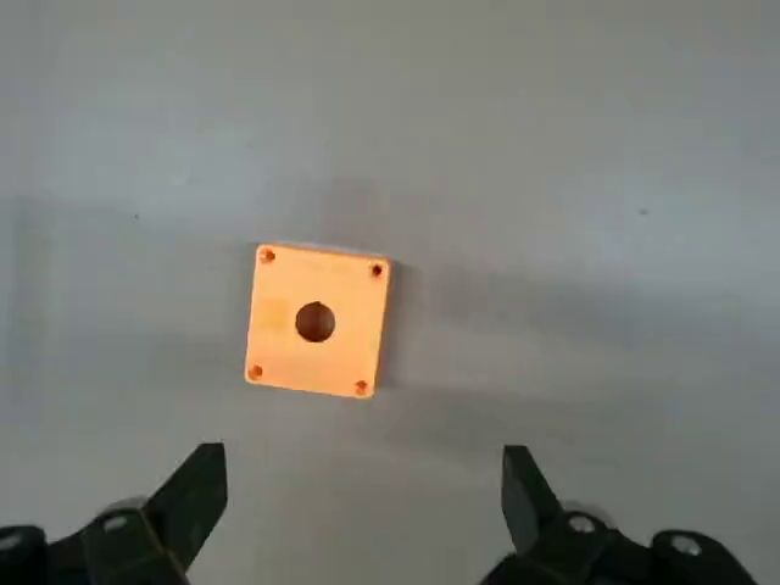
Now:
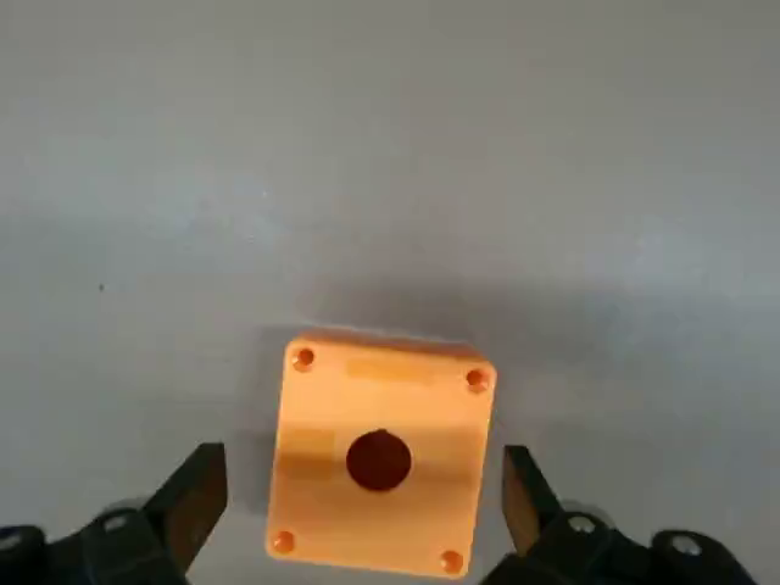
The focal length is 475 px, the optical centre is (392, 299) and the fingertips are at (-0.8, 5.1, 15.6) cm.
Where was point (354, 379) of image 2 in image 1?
[299, 269]
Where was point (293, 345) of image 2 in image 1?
[260, 247]
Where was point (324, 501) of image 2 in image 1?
[281, 347]
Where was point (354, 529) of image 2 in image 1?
[299, 365]
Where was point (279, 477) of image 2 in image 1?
[252, 332]
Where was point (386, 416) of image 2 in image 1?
[320, 292]
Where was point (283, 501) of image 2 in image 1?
[255, 347]
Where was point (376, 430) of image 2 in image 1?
[314, 302]
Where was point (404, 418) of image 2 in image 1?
[331, 294]
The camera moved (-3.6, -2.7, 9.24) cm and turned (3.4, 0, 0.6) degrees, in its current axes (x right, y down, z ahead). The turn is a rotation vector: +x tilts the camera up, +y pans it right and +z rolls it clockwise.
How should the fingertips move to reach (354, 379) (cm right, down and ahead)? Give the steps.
Same point in image 1: (299, 269)
Lens distortion: small
Without the rotation = (299, 269) rotated by (-3.4, 0, -0.6) degrees = (299, 298)
Shift in y = 298 - 379 = -81 px
Pixels from centre = 298 - 299 = -1 px
Depth = (focal length · move down - pixels from centre · move ahead) / shift = (475 · (-2.7) - (-1) · 9.24) / (-81) = (-1282.5 - (-9.24)) / (-81) = -1273.26 / (-81) = 15.7 cm
Right of the camera = (x - centre x) · depth / focal length = (354 - 392) · 15.7 / 475 = -1.3 cm
Down from the camera = (y - centre y) · depth / focal length = (379 - 299) · 15.7 / 475 = 2.6 cm
From the fingertips = (right, down, depth) - fingertips = (-1.3, 2.6, 15.7) - (-0.8, 5.1, 15.6) = (-0.5, -2.5, 0.1) cm
Between the fingers? no
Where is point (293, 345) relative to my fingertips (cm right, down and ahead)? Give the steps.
Same point in image 1: (260, 247)
Lens distortion: small
Without the rotation = (260, 247) rotated by (-3.4, 0, -0.6) degrees = (260, 277)
Shift in y = 277 - 345 = -68 px
Pixels from centre = 277 - 299 = -22 px
Depth = (focal length · move down - pixels from centre · move ahead) / shift = (475 · (-2.7) - (-22) · 9.24) / (-68) = (-1282.5 - (-203.28)) / (-68) = -1079.22 / (-68) = 15.9 cm
Right of the camera = (x - centre x) · depth / focal length = (293 - 392) · 15.9 / 475 = -3.3 cm
Down from the camera = (y - centre y) · depth / focal length = (345 - 299) · 15.9 / 475 = 1.5 cm
From the fingertips = (right, down, depth) - fingertips = (-3.3, 1.5, 15.9) - (-0.8, 5.1, 15.6) = (-2.5, -3.6, 0.3) cm
Between the fingers? no
